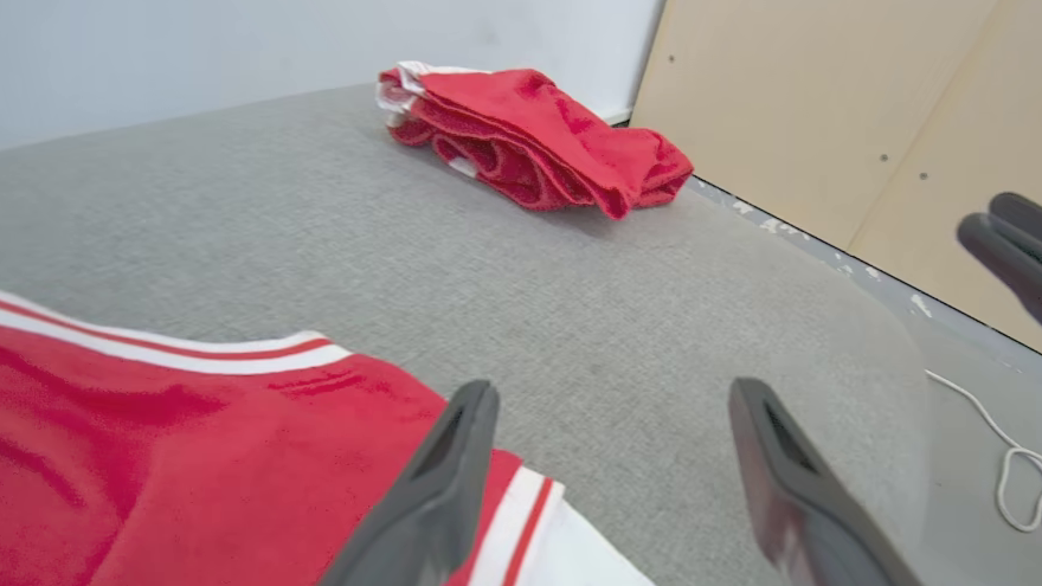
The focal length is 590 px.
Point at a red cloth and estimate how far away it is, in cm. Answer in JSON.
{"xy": [497, 120], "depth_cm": 32.9}
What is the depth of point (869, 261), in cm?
129.2
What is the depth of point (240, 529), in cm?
13.4
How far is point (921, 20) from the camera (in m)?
1.035
